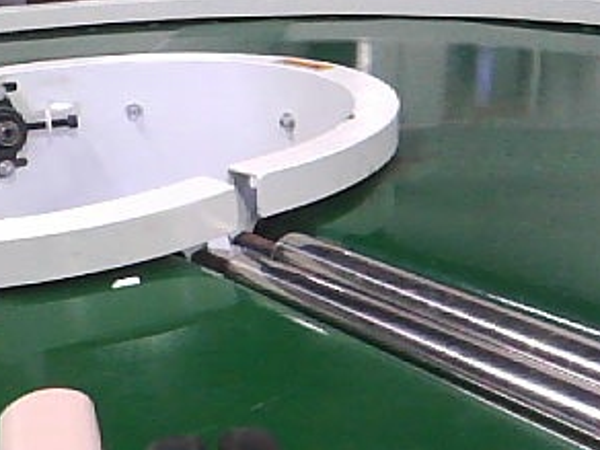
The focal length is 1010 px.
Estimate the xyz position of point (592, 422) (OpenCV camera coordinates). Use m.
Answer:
(0.132, 0.090, 0.474)

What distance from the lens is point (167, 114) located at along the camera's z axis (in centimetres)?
116.5

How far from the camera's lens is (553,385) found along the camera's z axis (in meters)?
0.509

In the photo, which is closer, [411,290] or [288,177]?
[411,290]

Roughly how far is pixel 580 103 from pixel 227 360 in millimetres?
624

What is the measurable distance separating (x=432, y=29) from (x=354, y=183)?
29.14 inches

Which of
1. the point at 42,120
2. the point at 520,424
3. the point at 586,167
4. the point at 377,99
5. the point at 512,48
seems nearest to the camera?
the point at 520,424

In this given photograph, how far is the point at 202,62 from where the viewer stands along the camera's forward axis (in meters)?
1.153

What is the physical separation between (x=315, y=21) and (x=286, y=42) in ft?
0.575

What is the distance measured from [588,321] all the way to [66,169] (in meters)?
0.741

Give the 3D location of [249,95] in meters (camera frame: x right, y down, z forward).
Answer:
(-0.055, -0.142, 1.122)

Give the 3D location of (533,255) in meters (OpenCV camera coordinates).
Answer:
(0.149, 0.020, 0.671)

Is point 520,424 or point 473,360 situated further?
point 473,360

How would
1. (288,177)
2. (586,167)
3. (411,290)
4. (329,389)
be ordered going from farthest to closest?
1. (586,167)
2. (288,177)
3. (411,290)
4. (329,389)

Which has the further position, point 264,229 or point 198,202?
point 264,229

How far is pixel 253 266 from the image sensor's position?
667 mm

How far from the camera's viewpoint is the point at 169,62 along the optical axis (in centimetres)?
116.1

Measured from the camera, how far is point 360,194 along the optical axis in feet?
2.677

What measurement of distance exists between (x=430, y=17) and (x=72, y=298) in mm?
1133

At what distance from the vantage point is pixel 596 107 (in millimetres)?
1032

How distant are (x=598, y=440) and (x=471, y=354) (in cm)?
9.4

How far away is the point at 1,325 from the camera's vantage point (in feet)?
1.919

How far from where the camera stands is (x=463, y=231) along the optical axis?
0.721 m
